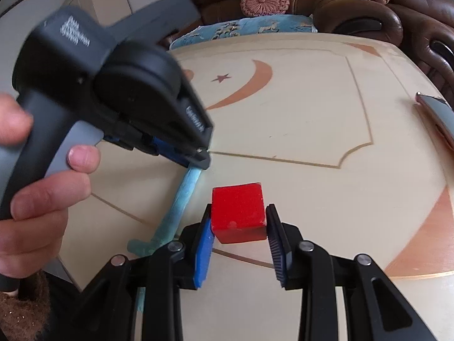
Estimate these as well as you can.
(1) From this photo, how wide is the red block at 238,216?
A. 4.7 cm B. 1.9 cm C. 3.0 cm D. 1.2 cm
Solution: C.
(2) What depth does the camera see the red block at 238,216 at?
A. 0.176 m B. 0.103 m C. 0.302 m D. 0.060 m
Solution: B.
